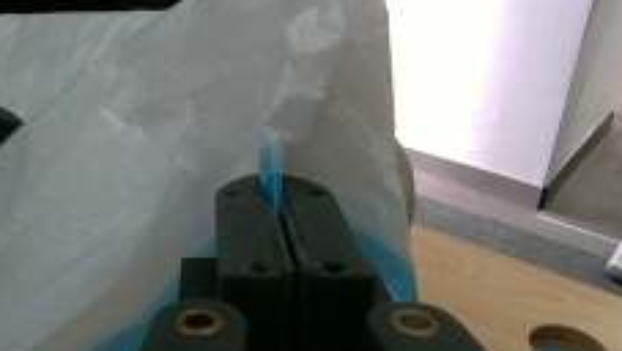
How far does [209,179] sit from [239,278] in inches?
1.77

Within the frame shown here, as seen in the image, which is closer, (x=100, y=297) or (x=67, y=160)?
(x=100, y=297)

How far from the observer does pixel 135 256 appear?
11.0cm

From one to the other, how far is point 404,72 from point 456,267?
1.481m

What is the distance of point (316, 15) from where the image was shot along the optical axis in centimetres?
13.0

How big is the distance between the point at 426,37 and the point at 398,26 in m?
0.093

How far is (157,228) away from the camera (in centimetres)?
11.2

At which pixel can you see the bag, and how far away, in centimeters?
[160, 97], 13.3 centimeters

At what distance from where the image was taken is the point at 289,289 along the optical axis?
0.078 meters

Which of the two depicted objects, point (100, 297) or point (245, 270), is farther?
point (100, 297)

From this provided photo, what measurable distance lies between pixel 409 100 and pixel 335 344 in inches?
75.28

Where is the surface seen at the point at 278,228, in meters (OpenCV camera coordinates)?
(-0.005, 0.008, 0.089)

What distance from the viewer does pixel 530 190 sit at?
1.832 m

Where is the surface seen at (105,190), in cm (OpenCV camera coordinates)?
(-4.4, 0.3, 12.4)

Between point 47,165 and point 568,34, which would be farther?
point 568,34

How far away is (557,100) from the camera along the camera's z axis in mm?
1733

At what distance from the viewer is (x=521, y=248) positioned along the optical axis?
5.497ft

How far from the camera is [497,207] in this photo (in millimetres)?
1853
